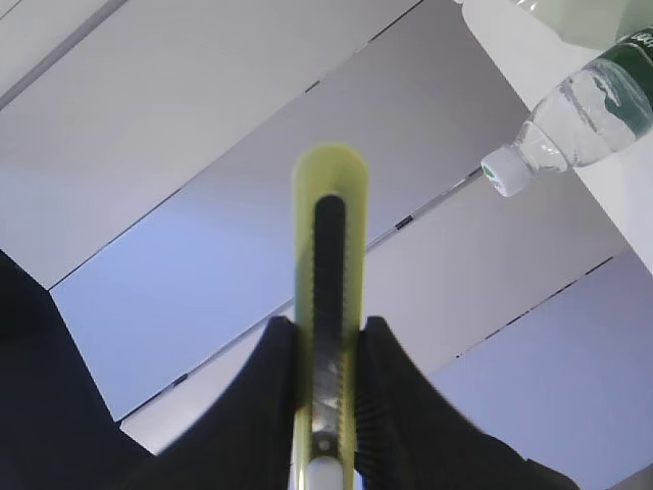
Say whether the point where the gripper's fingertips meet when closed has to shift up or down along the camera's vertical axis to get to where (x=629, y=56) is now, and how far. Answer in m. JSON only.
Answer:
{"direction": "up", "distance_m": 0.128}

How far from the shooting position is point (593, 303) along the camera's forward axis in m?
1.366

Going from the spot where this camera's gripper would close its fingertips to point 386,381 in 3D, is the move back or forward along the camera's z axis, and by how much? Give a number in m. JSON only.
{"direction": "back", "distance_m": 0.034}

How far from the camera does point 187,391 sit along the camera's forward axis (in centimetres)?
147.5

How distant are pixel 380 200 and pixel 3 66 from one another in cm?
109.2

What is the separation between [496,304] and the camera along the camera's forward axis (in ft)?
4.580

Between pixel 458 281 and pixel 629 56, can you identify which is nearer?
pixel 629 56

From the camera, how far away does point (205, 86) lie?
4.635 feet

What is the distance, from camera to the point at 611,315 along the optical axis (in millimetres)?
1361

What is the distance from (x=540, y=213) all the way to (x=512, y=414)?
560 mm

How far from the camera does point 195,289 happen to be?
1470 mm

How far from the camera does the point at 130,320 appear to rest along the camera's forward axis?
1487mm

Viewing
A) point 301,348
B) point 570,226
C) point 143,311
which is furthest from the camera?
point 143,311

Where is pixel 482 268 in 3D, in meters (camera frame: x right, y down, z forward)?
(0.427, 0.120, 1.395)

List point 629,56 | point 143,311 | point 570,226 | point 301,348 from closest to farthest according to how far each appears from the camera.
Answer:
point 301,348, point 629,56, point 570,226, point 143,311

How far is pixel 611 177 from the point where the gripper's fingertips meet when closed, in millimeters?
656

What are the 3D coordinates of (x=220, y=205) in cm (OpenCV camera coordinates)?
(-31.5, -5.8, 146.6)

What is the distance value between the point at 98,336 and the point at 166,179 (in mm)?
510

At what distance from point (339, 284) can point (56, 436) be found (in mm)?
2397

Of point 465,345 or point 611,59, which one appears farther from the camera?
point 465,345

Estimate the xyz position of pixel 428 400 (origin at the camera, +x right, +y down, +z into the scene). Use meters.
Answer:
(0.016, 0.028, 0.081)

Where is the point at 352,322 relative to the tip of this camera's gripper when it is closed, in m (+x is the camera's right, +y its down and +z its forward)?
(0.006, -0.006, -0.020)

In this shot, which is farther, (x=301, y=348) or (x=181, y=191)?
(x=181, y=191)

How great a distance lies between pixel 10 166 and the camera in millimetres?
1447

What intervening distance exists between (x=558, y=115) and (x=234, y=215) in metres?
1.216

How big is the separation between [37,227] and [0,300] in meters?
1.073

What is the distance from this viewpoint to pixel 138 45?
1381 mm
